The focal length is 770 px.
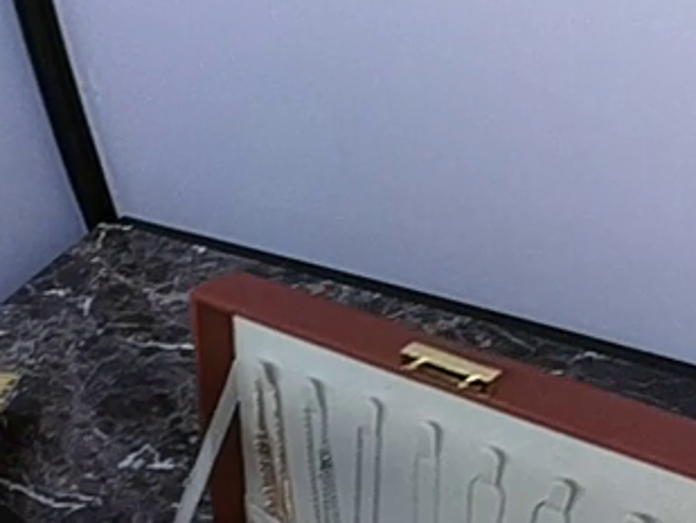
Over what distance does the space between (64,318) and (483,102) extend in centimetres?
42.2

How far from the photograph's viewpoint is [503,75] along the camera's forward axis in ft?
1.683

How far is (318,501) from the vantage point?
323 millimetres

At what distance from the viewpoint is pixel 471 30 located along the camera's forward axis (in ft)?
1.664

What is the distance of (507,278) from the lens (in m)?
0.608

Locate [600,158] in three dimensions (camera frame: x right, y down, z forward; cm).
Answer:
(17.1, -7.2, 50.5)

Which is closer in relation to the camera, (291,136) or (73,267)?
(291,136)

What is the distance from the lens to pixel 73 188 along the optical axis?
2.783ft

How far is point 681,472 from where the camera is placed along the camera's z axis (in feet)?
0.661

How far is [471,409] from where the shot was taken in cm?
25.6

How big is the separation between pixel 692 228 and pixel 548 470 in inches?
12.29

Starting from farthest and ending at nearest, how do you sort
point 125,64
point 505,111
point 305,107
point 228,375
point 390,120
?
point 125,64
point 305,107
point 390,120
point 505,111
point 228,375

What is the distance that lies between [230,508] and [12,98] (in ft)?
1.900

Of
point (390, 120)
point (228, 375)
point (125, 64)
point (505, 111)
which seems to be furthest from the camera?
point (125, 64)

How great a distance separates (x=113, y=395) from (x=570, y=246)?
14.71 inches

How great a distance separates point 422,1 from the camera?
51.6cm

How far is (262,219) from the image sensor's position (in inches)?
28.97

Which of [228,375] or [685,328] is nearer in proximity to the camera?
[228,375]

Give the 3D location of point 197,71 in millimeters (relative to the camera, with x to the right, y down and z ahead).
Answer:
(-137, -171, 674)

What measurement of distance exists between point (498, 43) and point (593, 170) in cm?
10.8

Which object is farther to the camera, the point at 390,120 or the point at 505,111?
the point at 390,120

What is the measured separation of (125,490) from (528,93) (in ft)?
1.275

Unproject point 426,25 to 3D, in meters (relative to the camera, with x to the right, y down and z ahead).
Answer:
(0.052, -0.166, 0.525)
